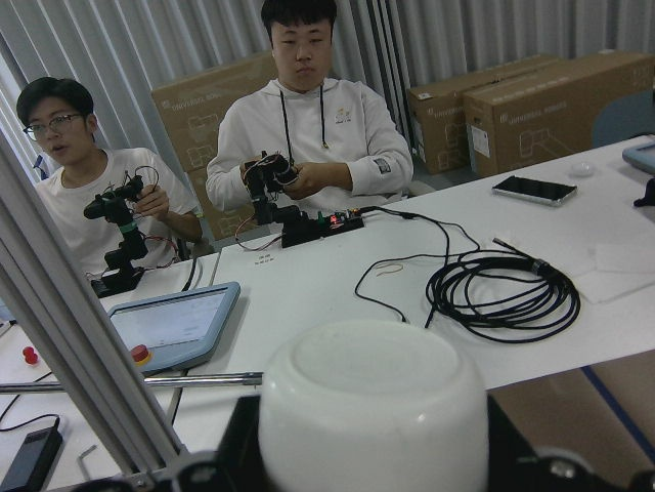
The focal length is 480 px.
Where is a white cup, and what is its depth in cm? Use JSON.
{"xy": [374, 405], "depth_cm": 10.3}
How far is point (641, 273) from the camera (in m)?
0.736
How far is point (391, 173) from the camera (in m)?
1.452
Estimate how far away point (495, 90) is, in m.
2.676
